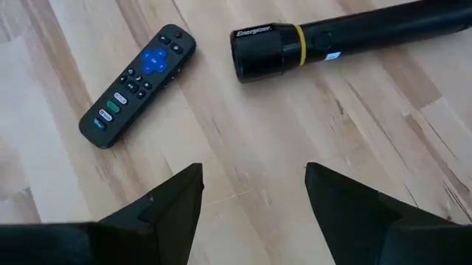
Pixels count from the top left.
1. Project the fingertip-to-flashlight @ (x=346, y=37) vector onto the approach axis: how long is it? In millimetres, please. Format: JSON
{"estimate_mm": 132}
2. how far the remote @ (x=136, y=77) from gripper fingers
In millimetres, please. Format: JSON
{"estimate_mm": 172}
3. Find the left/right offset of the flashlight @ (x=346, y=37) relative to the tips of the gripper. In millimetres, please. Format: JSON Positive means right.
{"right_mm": 89}
